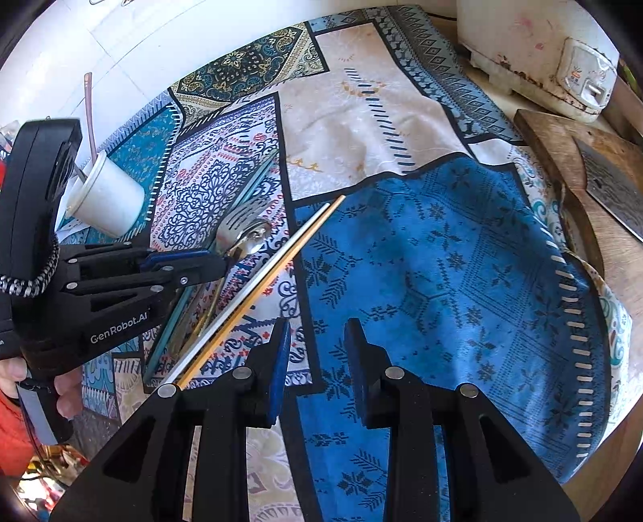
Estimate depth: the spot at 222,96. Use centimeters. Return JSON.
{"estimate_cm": 30.6}

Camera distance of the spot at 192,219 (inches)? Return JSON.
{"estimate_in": 8.8}

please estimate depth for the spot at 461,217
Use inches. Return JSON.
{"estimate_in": 6.0}

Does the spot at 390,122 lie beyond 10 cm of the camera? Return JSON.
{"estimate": true}

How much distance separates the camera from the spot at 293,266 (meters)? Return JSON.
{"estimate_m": 0.176}

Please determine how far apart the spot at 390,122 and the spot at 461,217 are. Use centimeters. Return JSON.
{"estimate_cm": 11.7}

